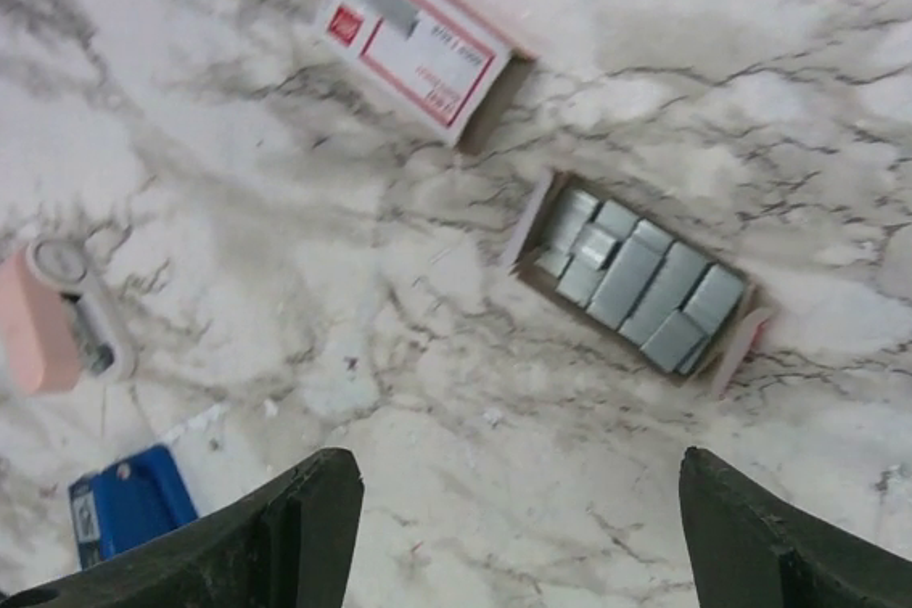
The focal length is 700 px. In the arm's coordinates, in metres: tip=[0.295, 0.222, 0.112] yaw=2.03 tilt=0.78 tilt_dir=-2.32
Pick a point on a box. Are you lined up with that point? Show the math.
Box: at (734, 340)
Spot straight below the gripper: (621, 386)
Gap right in the image ≈ 0.037 m
Gap up in the image ≈ 0.017 m
Image right, in the arm's axes = (cos(yaw), sin(yaw)) = (cos(2.03), sin(2.03)) = (-0.443, 0.896)
Image up, in the arm's axes = (-sin(yaw), cos(yaw)) = (-0.896, -0.443)
Move = gap right × image right + gap up × image up = 0.037 × (-0.443, 0.896) + 0.017 × (-0.896, -0.443) = (-0.032, 0.026) m
Goal = tip + move = (0.295, 0.222) + (-0.032, 0.026) = (0.263, 0.248) m
Distance to move = √((-0.032)² + 0.026²) = 0.041 m
Lined up (within 0.02 m)? 0.041 ≥ 0.02, so no
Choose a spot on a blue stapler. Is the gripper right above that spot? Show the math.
Blue stapler: at (127, 501)
Spot straight below the gripper: (621, 386)
Gap right in the image ≈ -0.208 m
Gap up in the image ≈ -0.057 m
Image right, in the arm's axes = (cos(yaw), sin(yaw)) = (cos(2.03), sin(2.03)) = (-0.443, 0.896)
Image up, in the arm's axes = (-sin(yaw), cos(yaw)) = (-0.896, -0.443)
Move = gap right × image right + gap up × image up = -0.208 × (-0.443, 0.896) + (-0.057) × (-0.896, -0.443) = (0.143, -0.161) m
Goal = tip + move = (0.295, 0.222) + (0.143, -0.161) = (0.438, 0.061) m
Distance to move = √(0.143² + (-0.161)²) = 0.215 m
Lined up (within 0.02 m)? 0.215 ≥ 0.02, so no
